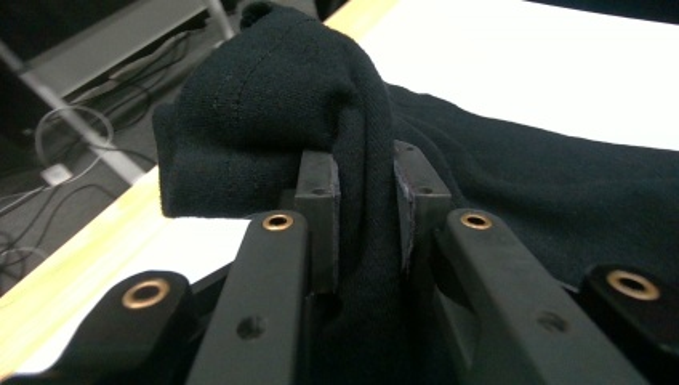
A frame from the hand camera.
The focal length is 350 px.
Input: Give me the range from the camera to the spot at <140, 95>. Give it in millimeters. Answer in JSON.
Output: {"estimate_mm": 1556}
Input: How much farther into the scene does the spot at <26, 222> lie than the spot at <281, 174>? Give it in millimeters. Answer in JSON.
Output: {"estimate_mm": 1108}
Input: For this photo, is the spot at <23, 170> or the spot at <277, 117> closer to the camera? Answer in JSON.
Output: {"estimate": "spot at <277, 117>"}
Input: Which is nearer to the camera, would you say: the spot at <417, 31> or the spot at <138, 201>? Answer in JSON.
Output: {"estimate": "spot at <138, 201>"}
